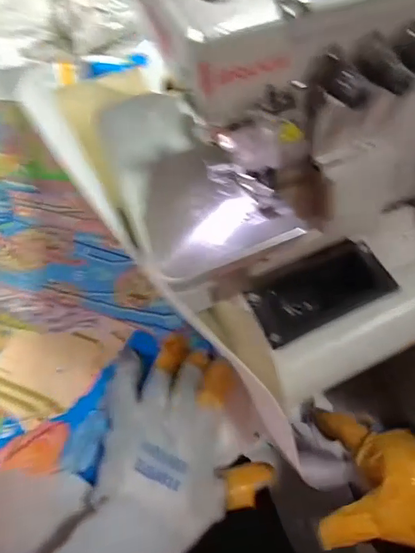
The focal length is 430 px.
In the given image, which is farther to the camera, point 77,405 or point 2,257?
point 2,257

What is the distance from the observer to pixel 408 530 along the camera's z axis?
1.027ft

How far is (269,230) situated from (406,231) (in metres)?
0.19

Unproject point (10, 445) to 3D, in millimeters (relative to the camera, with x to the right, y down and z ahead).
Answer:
(-142, 121, 359)

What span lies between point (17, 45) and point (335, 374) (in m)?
2.26

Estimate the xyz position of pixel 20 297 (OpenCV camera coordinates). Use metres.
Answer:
(-0.172, 0.016, 0.435)

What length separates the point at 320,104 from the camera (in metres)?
0.29

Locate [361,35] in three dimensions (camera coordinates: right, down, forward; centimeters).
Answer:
(10.7, -16.8, 26.8)

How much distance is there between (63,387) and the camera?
38.2 centimetres

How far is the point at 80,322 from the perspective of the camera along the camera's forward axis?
41.4cm

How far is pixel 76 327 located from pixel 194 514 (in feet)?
0.61

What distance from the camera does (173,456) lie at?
1.042 feet

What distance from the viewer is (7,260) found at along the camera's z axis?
46.6 cm

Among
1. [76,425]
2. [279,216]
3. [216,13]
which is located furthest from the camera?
[76,425]

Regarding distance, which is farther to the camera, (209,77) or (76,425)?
(76,425)

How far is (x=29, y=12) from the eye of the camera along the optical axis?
2.12 meters

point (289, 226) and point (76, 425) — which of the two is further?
point (76, 425)

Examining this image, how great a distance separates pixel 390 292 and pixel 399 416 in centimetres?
73.2

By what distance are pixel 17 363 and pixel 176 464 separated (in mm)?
166

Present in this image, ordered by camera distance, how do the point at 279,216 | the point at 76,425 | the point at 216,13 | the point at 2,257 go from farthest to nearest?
the point at 2,257 > the point at 76,425 > the point at 279,216 > the point at 216,13

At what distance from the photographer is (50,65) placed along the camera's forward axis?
2.09 m

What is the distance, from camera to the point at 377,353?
0.40 meters

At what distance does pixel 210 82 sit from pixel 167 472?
25.9 centimetres
